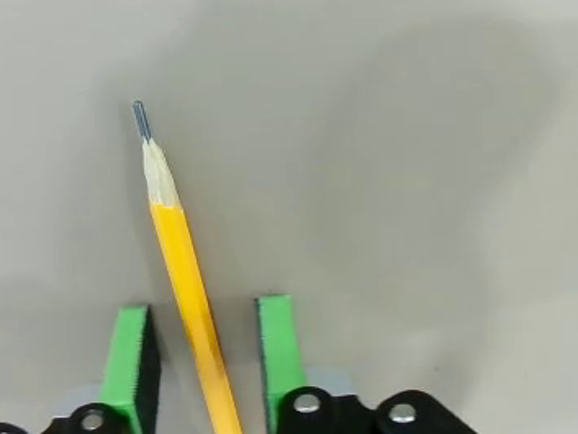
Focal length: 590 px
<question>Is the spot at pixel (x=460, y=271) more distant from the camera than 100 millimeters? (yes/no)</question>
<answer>Yes.</answer>
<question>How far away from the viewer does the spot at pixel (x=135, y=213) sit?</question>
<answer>Close to 143 millimeters.</answer>
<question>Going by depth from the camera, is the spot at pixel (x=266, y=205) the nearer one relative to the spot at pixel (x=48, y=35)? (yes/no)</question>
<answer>No.</answer>
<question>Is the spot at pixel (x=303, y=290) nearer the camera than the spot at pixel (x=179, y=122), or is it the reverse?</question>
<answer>The spot at pixel (x=179, y=122) is nearer.</answer>
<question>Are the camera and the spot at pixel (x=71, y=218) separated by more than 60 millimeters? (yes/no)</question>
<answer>Yes.</answer>
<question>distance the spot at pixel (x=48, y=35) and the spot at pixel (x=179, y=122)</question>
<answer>Roughly 37 millimeters.</answer>
